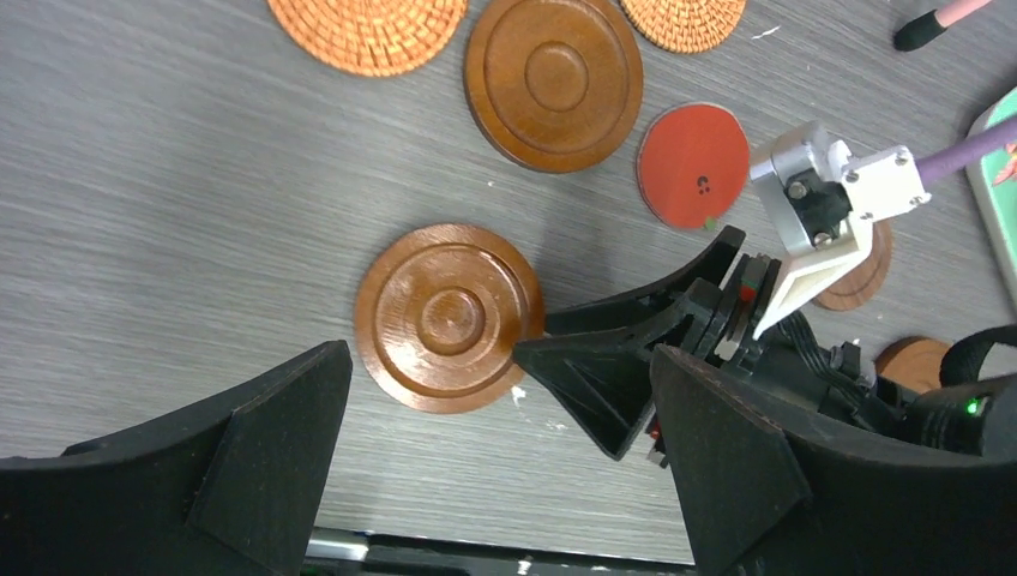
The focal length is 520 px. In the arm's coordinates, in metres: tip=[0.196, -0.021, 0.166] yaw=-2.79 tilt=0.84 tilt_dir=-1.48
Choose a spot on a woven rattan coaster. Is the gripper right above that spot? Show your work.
Woven rattan coaster: at (686, 24)
Spot straight below the gripper: (427, 304)
Error right in the image ≈ 0.164 m
Error up in the image ≈ 0.173 m
Image right, in the arm's axes = (cos(yaw), sin(yaw)) = (cos(-2.79), sin(-2.79)) = (-0.939, -0.344)
Image up, in the arm's axes = (-sin(yaw), cos(yaw)) = (0.344, -0.939)
Move = error right · image right + error up · image up = 0.164 · (-0.939, -0.344) + 0.173 · (0.344, -0.939) = (-0.094, -0.219) m
New position = tip + move = (0.196, -0.021) + (-0.094, -0.219) = (0.102, -0.240) m
Distance to move = √((-0.094)² + (-0.219)²) = 0.238 m
Lined up (within 0.02 m)? 0.238 ≥ 0.02, so no
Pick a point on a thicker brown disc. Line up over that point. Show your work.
Thicker brown disc: at (859, 285)
Spot straight below the gripper: (427, 304)
Error right in the image ≈ 0.324 m
Error up in the image ≈ 0.007 m
Image right, in the arm's axes = (cos(yaw), sin(yaw)) = (cos(-2.79), sin(-2.79)) = (-0.939, -0.344)
Image up, in the arm's axes = (-sin(yaw), cos(yaw)) = (0.344, -0.939)
Move = error right · image right + error up · image up = 0.324 · (-0.939, -0.344) + 0.007 · (0.344, -0.939) = (-0.302, -0.118) m
New position = tip + move = (0.196, -0.021) + (-0.302, -0.118) = (-0.106, -0.139) m
Distance to move = √((-0.302)² + (-0.118)²) = 0.324 m
Lined up already (within 0.02 m)? 0.324 ≥ 0.02, so no
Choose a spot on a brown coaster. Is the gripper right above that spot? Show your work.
Brown coaster: at (552, 53)
Spot straight below the gripper: (427, 304)
Error right in the image ≈ 0.072 m
Error up in the image ≈ 0.145 m
Image right, in the arm's axes = (cos(yaw), sin(yaw)) = (cos(-2.79), sin(-2.79)) = (-0.939, -0.344)
Image up, in the arm's axes = (-sin(yaw), cos(yaw)) = (0.344, -0.939)
Move = error right · image right + error up · image up = 0.072 · (-0.939, -0.344) + 0.145 · (0.344, -0.939) = (-0.018, -0.161) m
New position = tip + move = (0.196, -0.021) + (-0.018, -0.161) = (0.178, -0.182) m
Distance to move = √((-0.018)² + (-0.161)²) = 0.162 m
Lined up (within 0.02 m)? 0.162 ≥ 0.02, so no
